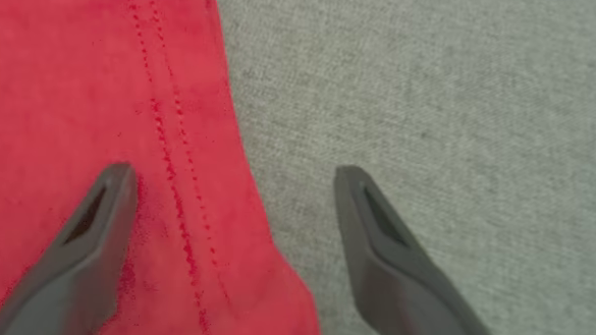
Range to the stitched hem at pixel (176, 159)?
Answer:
Approx. 0.110 meters
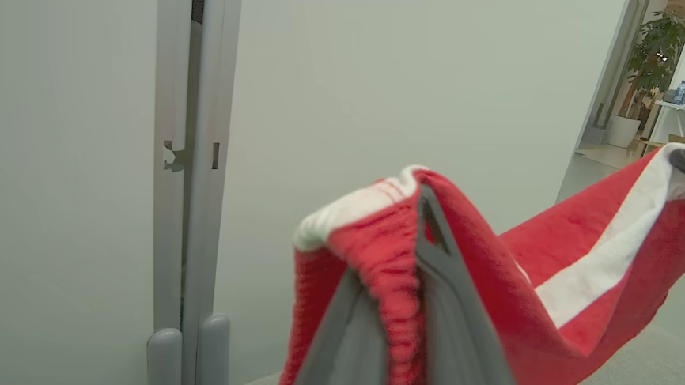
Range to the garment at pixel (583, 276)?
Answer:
Approx. 0.169 meters
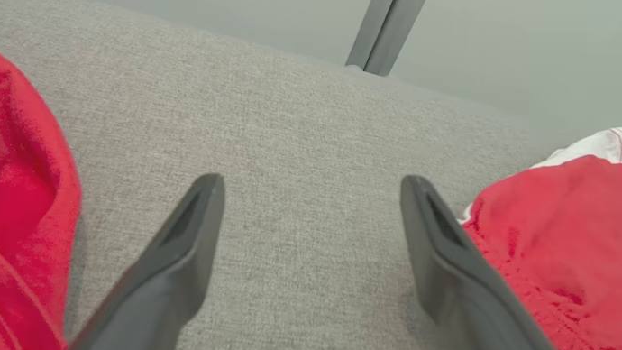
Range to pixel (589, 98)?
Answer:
Approx. 0.770 meters
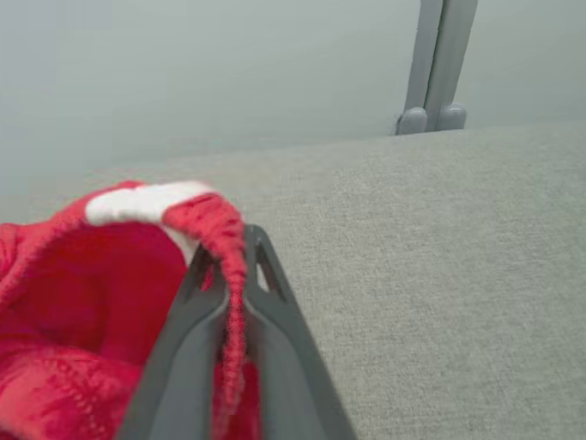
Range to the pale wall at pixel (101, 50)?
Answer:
Approx. 0.539 meters
